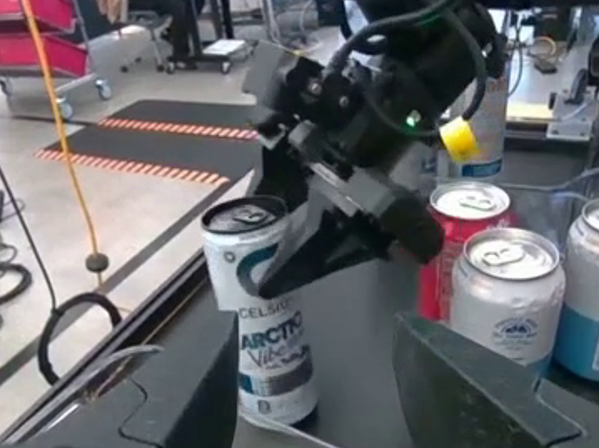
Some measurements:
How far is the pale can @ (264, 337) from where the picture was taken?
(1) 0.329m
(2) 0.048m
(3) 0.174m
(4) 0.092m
(1) 0.329m
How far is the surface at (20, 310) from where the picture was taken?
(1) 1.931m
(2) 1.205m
(1) 1.931m
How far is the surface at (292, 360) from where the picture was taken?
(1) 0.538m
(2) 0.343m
(2) 0.343m
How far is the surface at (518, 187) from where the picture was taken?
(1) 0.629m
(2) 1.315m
(1) 0.629m
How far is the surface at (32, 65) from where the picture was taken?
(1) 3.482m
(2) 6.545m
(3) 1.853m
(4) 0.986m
(1) 3.482m
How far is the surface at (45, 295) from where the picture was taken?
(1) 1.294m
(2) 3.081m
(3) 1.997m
(3) 1.997m
